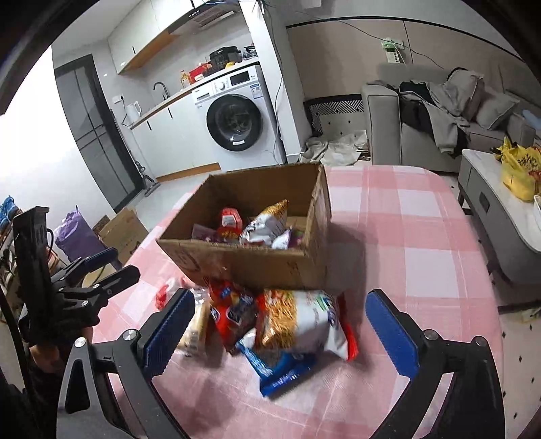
the red packet @ 233,314 depth (from camera): 0.230m.
measured distance the box @ 257,263 to the spot at pixel 205,78: 2.161m.
far object the spot at pixel 296,408 vs the spot at pixel 273,202: The spot at pixel 273,202.
the red packet @ 233,314–the spot at pixel 250,215 distance: 0.229m.
the box @ 257,263 z-depth: 0.218m.
lens-to-blue packet @ 284,371 distance: 0.195m.
